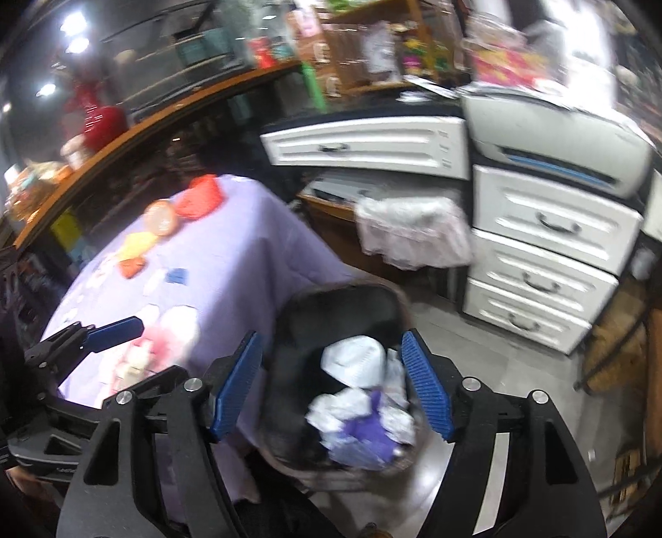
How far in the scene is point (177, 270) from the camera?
0.28 metres

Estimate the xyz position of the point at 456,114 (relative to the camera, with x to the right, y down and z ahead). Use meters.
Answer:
(0.263, -0.323, 0.419)

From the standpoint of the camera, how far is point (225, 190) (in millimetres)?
452

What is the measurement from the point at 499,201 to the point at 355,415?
532 millimetres

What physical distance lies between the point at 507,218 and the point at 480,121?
0.780ft

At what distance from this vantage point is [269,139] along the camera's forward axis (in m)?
0.90

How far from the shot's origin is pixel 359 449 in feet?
1.01

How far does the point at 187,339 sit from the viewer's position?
0.619 feet

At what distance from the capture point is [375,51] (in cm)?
58.1

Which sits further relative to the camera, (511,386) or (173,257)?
(511,386)

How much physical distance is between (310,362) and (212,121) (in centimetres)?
207.9

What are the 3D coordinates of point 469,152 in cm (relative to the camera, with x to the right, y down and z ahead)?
(30.3, -25.6, 46.3)

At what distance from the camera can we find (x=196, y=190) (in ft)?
1.24

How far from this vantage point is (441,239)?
0.63 meters

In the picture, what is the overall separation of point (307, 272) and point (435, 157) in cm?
39.4

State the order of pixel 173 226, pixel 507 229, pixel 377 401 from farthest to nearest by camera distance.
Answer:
pixel 507 229 > pixel 377 401 > pixel 173 226

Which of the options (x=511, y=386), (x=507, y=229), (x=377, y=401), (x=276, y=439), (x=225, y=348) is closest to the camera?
(x=225, y=348)

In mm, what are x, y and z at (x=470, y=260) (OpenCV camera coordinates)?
(373, -23, 615)

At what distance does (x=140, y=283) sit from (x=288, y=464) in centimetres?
31.4

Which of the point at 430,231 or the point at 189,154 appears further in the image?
the point at 189,154

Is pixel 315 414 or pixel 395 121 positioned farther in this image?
pixel 395 121

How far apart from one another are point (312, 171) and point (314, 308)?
0.82m

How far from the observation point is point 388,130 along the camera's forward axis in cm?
55.9
